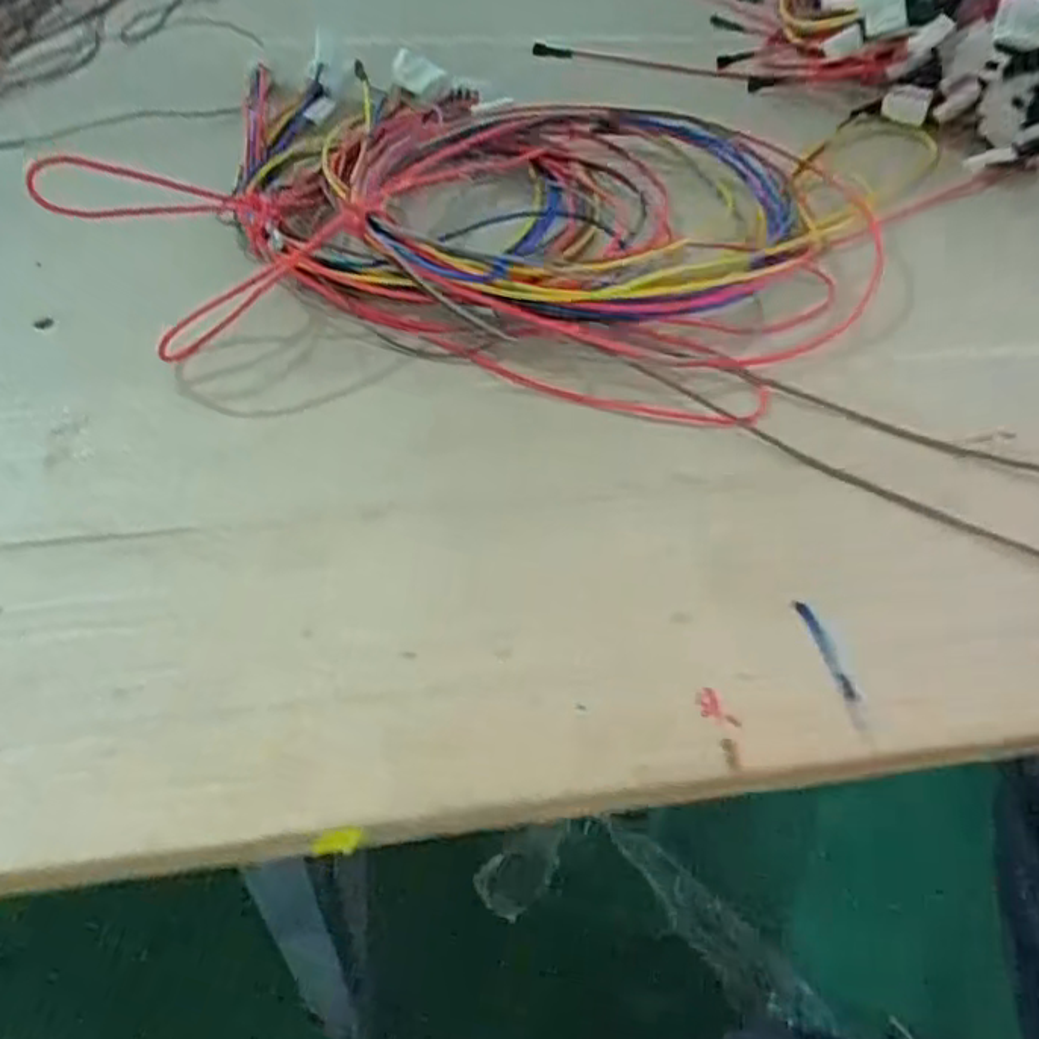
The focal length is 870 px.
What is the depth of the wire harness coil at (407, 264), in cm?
41.8
